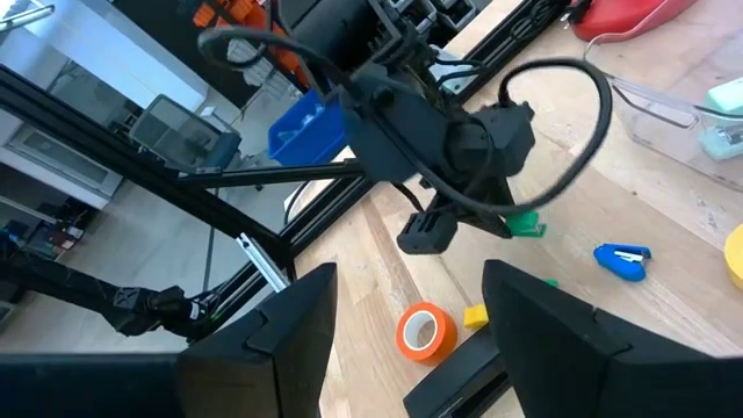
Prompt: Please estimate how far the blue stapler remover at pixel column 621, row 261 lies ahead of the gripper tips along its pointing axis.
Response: The blue stapler remover at pixel column 621, row 261 is 182 mm ahead.

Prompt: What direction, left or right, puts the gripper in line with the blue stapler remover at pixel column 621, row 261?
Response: Easy: right.

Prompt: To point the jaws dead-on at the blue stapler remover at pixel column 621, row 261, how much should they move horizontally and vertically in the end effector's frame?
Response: The alignment correction needed for the blue stapler remover at pixel column 621, row 261 in the end effector's frame is 198 mm to the right and 94 mm down.

